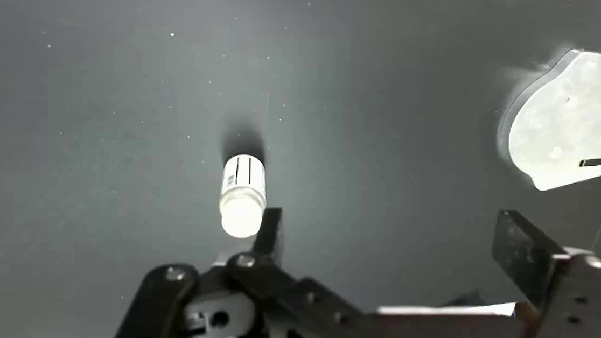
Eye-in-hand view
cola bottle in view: False.
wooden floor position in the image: Can't see any wooden floor.
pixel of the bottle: (x=243, y=185)
